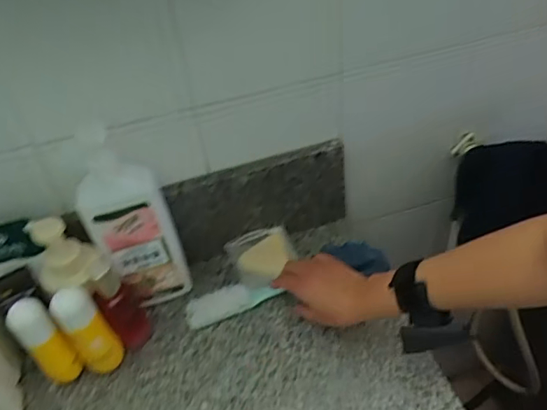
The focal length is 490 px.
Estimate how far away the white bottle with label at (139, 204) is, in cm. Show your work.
Endpoints: (87, 126), (163, 302)
True size ~ 25.6 cm
Apparent size = sqrt((163 - 87)**2 + (302 - 126)**2) = 192 px
Depth = focal length * true size / apparent size = 490 * 25.6 / 192 = 65.3 cm
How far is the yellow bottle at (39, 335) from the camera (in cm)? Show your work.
Endpoints: (16, 302), (71, 382)
True size ~ 12.1 cm
Apparent size = sqrt((71 - 16)**2 + (382 - 302)**2) = 97 px
Depth = focal length * true size / apparent size = 490 * 12.1 / 97 = 61.1 cm
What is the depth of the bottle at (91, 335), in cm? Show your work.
Endpoints: (60, 290), (114, 369)
True size ~ 12.1 cm
Apparent size = sqrt((114 - 60)**2 + (369 - 290)**2) = 96 px
Depth = focal length * true size / apparent size = 490 * 12.1 / 96 = 61.8 cm
